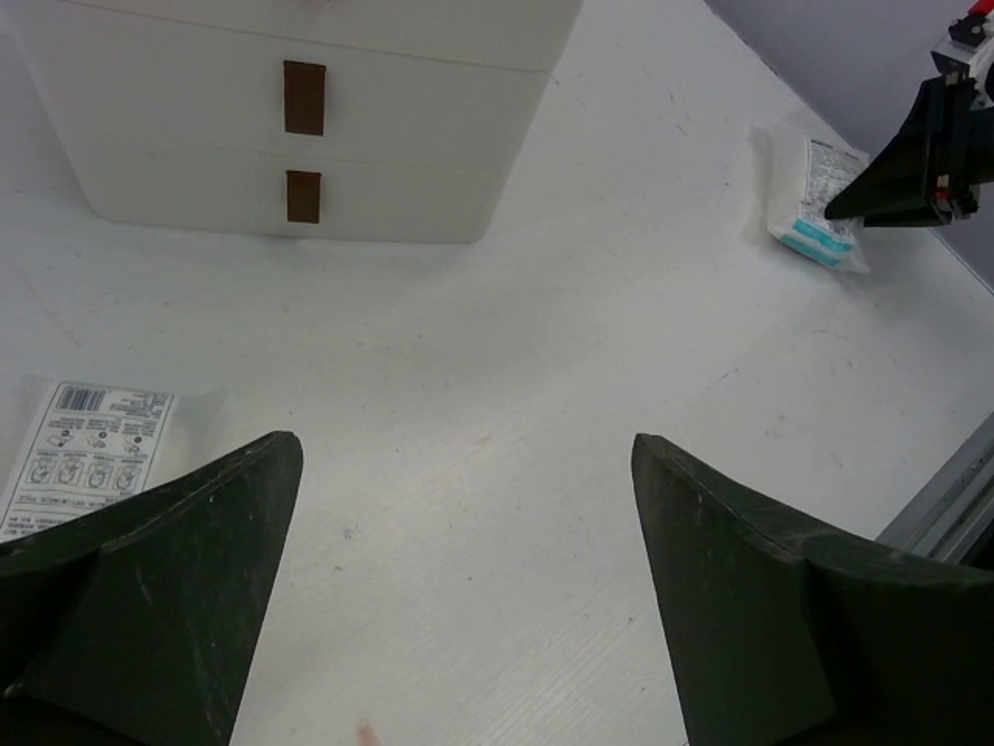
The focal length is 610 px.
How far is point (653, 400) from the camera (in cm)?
43.9
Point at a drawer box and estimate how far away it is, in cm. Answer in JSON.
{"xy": [359, 140], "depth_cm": 35.1}
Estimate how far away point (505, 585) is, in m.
0.355
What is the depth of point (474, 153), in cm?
37.4
